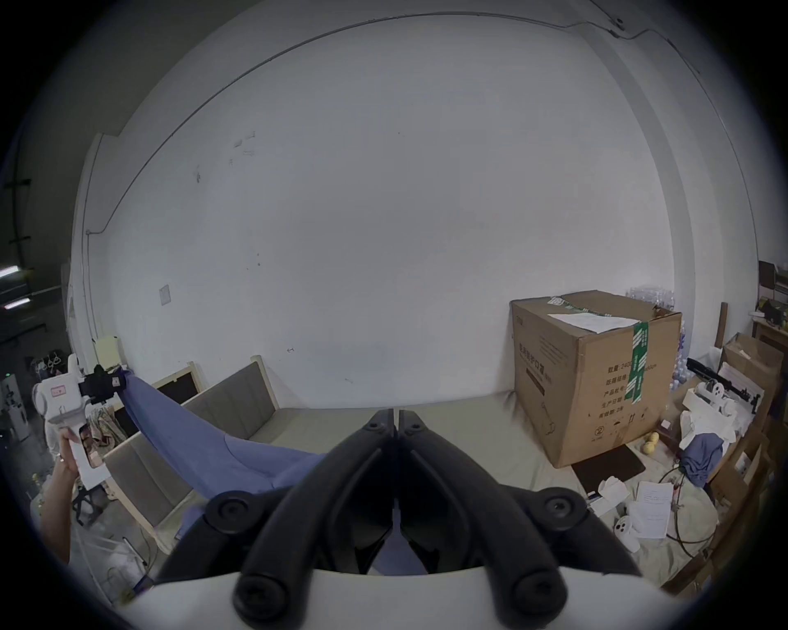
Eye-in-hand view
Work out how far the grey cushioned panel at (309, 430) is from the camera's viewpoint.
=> roughly 1112 mm
